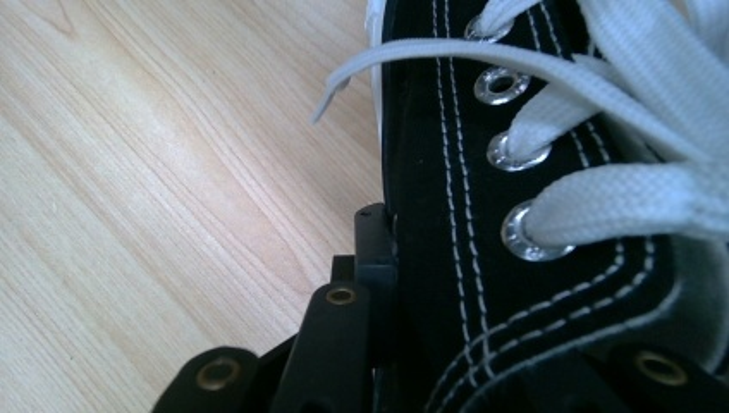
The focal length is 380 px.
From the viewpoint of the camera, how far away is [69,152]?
0.479 feet

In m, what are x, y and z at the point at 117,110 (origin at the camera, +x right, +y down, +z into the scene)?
(-0.097, -0.038, 0.147)

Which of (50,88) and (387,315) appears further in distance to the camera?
(50,88)

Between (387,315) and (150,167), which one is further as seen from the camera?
(150,167)

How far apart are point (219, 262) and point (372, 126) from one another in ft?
0.251

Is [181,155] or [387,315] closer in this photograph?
[387,315]

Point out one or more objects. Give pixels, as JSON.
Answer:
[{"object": "sneaker", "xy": [551, 172]}]

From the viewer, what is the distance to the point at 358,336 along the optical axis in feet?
0.199

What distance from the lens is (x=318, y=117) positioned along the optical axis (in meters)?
0.142

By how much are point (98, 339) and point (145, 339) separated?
18 mm

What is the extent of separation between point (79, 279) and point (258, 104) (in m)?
0.095

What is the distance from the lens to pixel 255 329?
136mm

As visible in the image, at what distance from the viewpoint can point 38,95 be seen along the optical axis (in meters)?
0.149

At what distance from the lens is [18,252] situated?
14.3 centimetres

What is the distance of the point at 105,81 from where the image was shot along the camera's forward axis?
5.84 inches

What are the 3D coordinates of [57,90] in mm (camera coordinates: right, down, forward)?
(-123, -47, 149)

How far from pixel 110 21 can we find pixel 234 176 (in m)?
0.084

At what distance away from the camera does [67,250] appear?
0.142m
